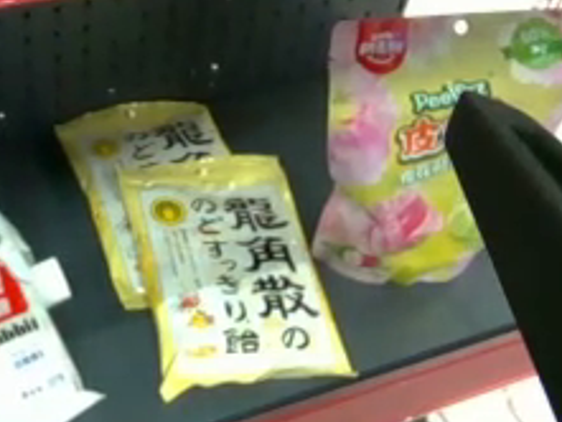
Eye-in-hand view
1. is the point at (x=105, y=217) closer than 30 cm to the camera
no
2. Say whether the snack bags located at (x=237, y=268) is located less than 100 cm from the camera that shot this.
yes
3. What's the front-to-back distance from the point at (x=8, y=397) to the point at (x=128, y=275), relative to the camera (centimetres)? Just the number.
8.5
4. Checking: how far is the point at (x=52, y=189) from my camera right now (centimetres)? Just the number.
62.4
5. What's the depth to the point at (x=293, y=3) (centimetres)? Just the number.
71.0
6. Determine whether the point at (x=375, y=186) is located at a distance greater than 20 cm from the camera.
yes
7. What distance separates the snack bags located at (x=237, y=268) from the point at (x=8, y=397) (centimetres)? Just the number.
18.1
8. So how far away from us is the point at (x=367, y=24) in this picture (centimetres)? Just the number.
53.7
